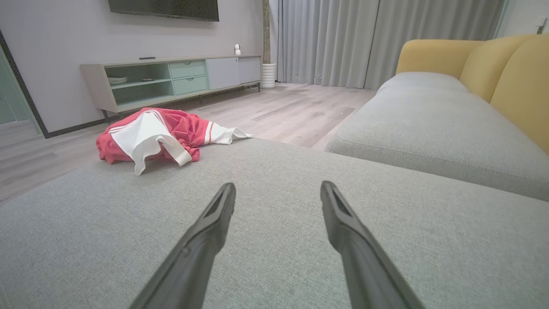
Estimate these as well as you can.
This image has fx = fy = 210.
the depth at the garment at 158,134? Give it in m. Tell me briefly.
Approximately 0.34 m.
How far does the camera sit from the low TV cabinet at 171,79? Give it in m. Tell me briefly.
About 2.01 m from the camera.
Where along the depth axis is the spot at 82,101, counting from the camera? Give it in m. Tell me briefly.
Its depth is about 1.75 m.
Can you see whether the spot at 494,104 or the spot at 360,43 is farther from the camera? Tell me briefly.
The spot at 360,43 is deeper.
Roughly how much farther back than the spot at 470,105 is the spot at 370,47? Give it in m. Tell me briefly.
I'd say 2.34 m.
